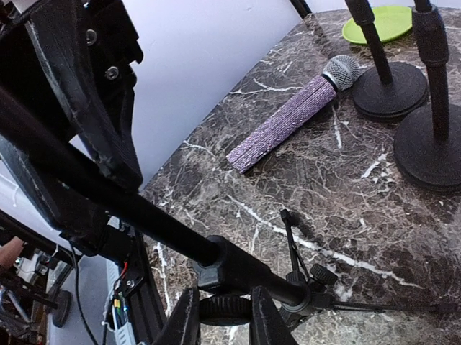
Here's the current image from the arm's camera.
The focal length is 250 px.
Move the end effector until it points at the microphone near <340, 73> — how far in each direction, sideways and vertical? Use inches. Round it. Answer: 6 in right, then 3 in up
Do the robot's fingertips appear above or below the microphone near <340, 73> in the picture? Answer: below
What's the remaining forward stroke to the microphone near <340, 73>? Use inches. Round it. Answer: 10 in
